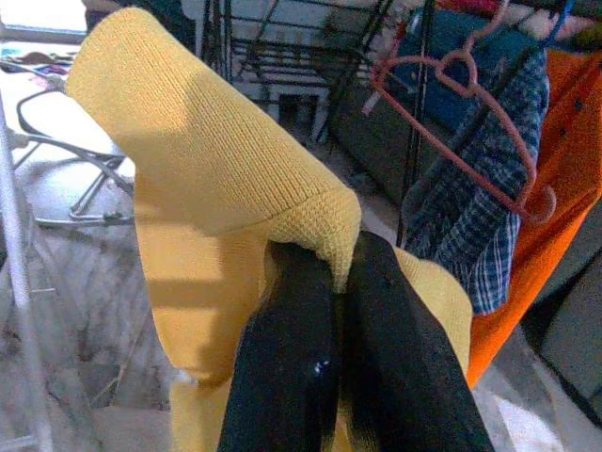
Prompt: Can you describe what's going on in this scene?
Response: A dark gripper is holding a piece of yellow knitted fabric up in front of the camera. Behind it, a plastic hanger, a checked cloth and a bright orange cloth hang on the right, with wire racks in the background. The floor below looks like pale, marbled stone.

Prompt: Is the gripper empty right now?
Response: No, it's holding some fabric.

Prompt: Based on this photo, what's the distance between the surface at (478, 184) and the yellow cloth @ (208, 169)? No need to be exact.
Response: 50 centimetres

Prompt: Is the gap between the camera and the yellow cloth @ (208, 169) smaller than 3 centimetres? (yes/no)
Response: no

